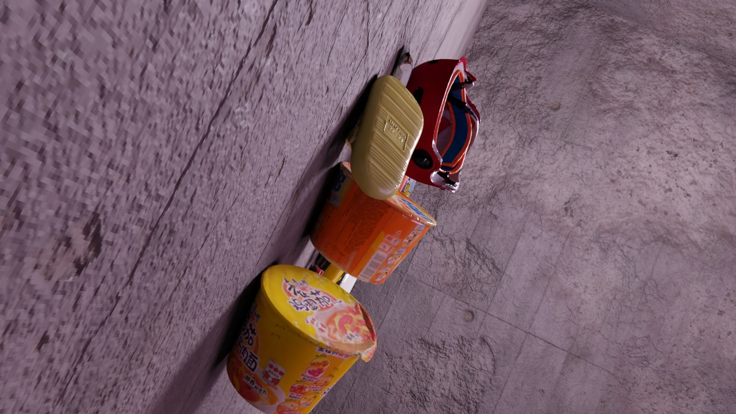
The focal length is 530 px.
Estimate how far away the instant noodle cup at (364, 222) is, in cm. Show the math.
Endpoints: (339, 168), (435, 224)
Actual span ≈ 15.0 cm
Span in the image = √((435 - 339)² + (224 - 168)²) = 111 px
Distance from the camera = focal length · actual span / span in the image = 530 · 15.0 / 111 = 71.6 cm
